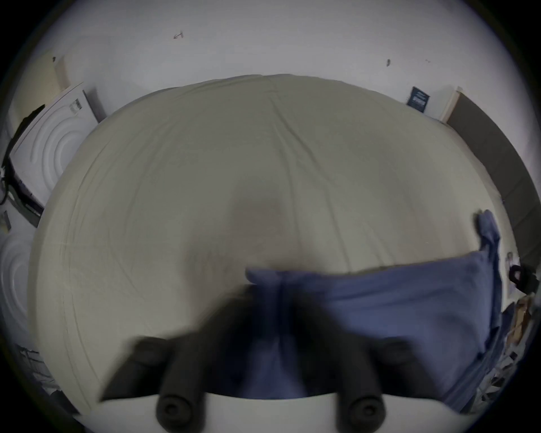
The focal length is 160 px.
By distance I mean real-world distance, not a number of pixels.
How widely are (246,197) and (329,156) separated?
5.33 inches

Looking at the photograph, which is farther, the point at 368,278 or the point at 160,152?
the point at 160,152

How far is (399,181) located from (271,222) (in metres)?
0.226

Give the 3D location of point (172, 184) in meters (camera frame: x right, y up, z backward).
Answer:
(-0.117, 0.039, -0.166)

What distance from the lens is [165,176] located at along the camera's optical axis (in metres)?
0.171

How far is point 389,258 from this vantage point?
136mm

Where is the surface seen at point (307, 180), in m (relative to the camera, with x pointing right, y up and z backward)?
(0.042, 0.042, -0.179)

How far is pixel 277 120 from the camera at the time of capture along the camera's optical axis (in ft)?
0.837

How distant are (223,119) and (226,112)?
0.127 ft

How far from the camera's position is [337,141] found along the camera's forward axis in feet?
0.770

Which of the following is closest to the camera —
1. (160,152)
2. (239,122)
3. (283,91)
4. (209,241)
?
(209,241)

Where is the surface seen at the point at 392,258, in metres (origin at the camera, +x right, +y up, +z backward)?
(0.130, -0.044, -0.136)

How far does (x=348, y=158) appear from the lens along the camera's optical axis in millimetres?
212

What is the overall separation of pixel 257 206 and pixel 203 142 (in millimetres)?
143

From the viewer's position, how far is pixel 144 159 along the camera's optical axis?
0.618 feet

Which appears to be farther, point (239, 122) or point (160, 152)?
point (239, 122)

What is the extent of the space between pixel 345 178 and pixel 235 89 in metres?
0.416

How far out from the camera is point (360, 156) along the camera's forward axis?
0.721 ft

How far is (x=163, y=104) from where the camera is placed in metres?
0.318

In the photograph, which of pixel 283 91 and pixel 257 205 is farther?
pixel 283 91

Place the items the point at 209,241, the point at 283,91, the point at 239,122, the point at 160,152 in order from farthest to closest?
1. the point at 283,91
2. the point at 239,122
3. the point at 160,152
4. the point at 209,241

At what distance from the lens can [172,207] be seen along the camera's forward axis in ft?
0.493

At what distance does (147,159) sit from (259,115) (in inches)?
8.28
